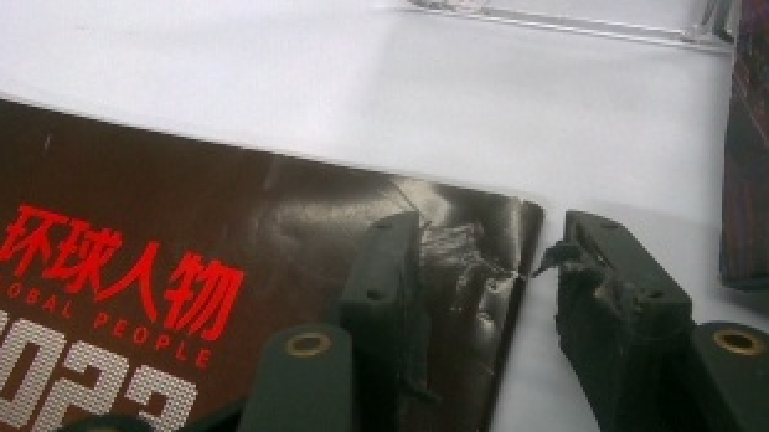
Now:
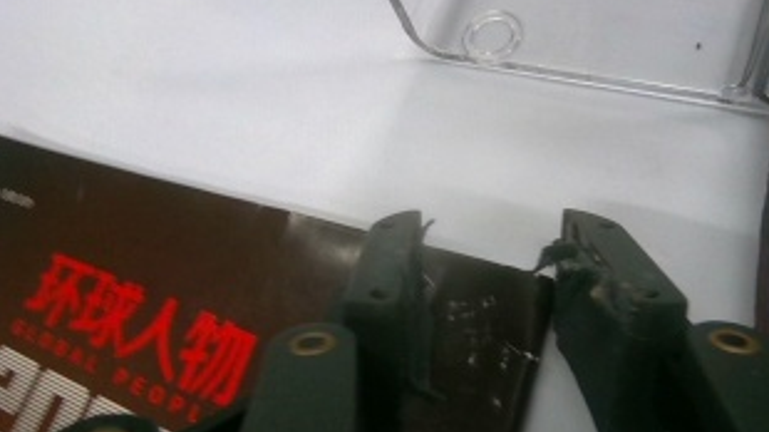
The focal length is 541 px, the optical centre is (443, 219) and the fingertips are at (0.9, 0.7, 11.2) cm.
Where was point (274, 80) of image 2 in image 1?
[251, 30]
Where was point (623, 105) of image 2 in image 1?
[595, 47]
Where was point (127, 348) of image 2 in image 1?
[107, 292]
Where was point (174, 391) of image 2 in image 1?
[160, 330]
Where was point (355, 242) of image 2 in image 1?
[342, 182]
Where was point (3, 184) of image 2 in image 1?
out of view
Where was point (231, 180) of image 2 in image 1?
[210, 125]
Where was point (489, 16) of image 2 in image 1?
out of view
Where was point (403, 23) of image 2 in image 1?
out of view
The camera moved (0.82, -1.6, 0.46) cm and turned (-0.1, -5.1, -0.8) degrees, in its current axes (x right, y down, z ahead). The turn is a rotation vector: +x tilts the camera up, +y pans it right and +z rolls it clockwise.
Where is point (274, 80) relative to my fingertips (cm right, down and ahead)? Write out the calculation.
Match in image 1: (251, 30)
Lens distortion: small
Without the rotation = (251, 30) rotated by (0.1, 5.1, 0.8) degrees = (306, 32)
Parallax in y = 32 - 80 = -48 px
Pixels from centre = 32 - 219 = -187 px
Depth = (focal length · move down - pixels from centre · move ahead) / parallax = (541 · (-1.6) - (-187) · 0.46) / (-48) = (-865.6 - (-86.02)) / (-48) = -779.58 / (-48) = 16.2 cm
Right of the camera = (x - centre x) · depth / focal length = (274 - 443) · 16.2 / 541 = -5.1 cm
Down from the camera = (y - centre y) · depth / focal length = (80 - 219) · 16.2 / 541 = -4.2 cm
Offset = (right, down, depth) - fingertips = (-5.1, -4.2, 16.2) - (0.9, 0.7, 11.2) = (-6.0, -4.9, 5.0) cm
Would closing now pinch that exact spot? no
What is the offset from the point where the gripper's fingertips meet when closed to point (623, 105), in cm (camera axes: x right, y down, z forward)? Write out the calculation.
Match in image 1: (595, 47)
Lens distortion: small
Without the rotation = (595, 47) rotated by (0.1, 5.1, 0.8) degrees = (651, 43)
Parallax in y = 43 - 105 = -62 px
Pixels from centre = 43 - 219 = -176 px
Depth = (focal length · move down - pixels from centre · move ahead) / parallax = (541 · (-1.6) - (-176) · 0.46) / (-62) = (-865.6 - (-80.96)) / (-62) = -784.64 / (-62) = 12.7 cm
Right of the camera = (x - centre x) · depth / focal length = (623 - 443) · 12.7 / 541 = 4.2 cm
Down from the camera = (y - centre y) · depth / focal length = (105 - 219) · 12.7 / 541 = -2.7 cm
Offset = (right, down, depth) - fingertips = (4.2, -2.7, 12.7) - (0.9, 0.7, 11.2) = (3.3, -3.4, 1.5) cm
Would closing now pinch that exact spot? no
